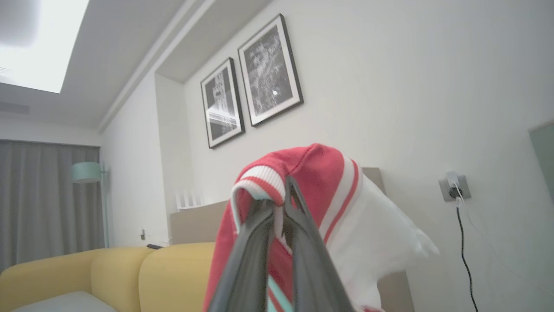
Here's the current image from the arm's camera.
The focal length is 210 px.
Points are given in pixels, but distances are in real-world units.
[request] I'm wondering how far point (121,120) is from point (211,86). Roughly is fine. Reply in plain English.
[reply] The vector from point (211,86) to point (121,120) has a length of 1.5 metres.
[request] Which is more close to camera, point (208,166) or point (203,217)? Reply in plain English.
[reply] Comparing how far point (208,166) and point (203,217) are from the camera, the nearer is point (203,217).
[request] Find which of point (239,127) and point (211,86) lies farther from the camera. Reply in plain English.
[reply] Comparing point (211,86) and point (239,127), the more distant object is point (211,86).
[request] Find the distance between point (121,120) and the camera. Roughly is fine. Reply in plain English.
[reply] The picture puts point (121,120) at a depth of 2.4 metres.
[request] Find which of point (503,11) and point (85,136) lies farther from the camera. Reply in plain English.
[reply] Between point (85,136) and point (503,11), the one that lies farther from the camera is point (85,136).
